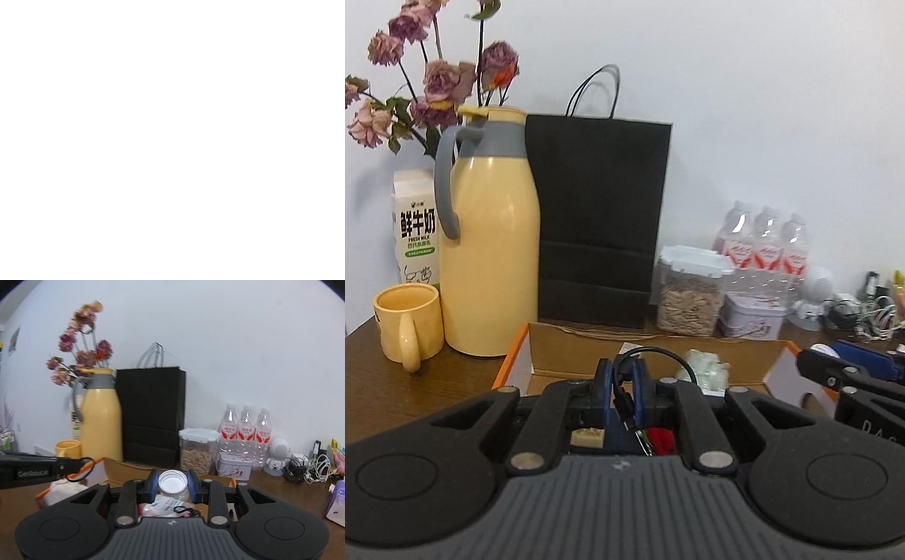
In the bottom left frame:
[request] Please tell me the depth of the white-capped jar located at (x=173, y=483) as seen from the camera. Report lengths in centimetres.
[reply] 13.2 centimetres.
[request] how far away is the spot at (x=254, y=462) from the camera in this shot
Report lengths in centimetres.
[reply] 51.8 centimetres.
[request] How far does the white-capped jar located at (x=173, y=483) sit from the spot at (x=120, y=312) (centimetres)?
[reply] 80.8 centimetres.
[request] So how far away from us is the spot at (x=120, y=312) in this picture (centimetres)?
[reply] 56.9 centimetres.
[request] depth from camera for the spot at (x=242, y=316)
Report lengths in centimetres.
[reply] 45.1 centimetres.
